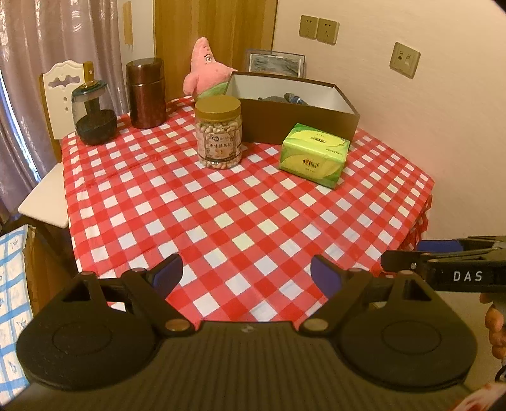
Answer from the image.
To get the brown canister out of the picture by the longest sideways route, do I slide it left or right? right
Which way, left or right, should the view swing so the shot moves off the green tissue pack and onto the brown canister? left
